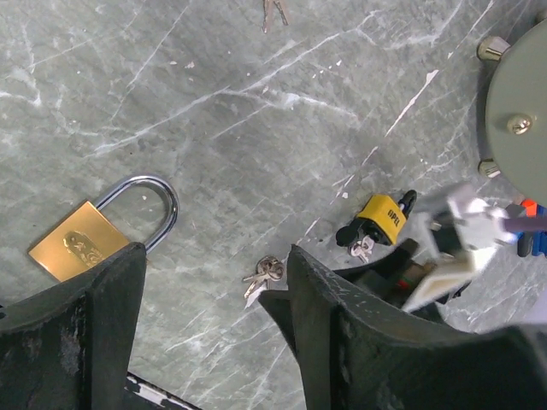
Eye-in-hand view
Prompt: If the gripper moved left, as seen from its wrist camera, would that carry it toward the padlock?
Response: Yes

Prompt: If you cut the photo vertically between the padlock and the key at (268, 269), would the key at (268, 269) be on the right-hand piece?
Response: Yes

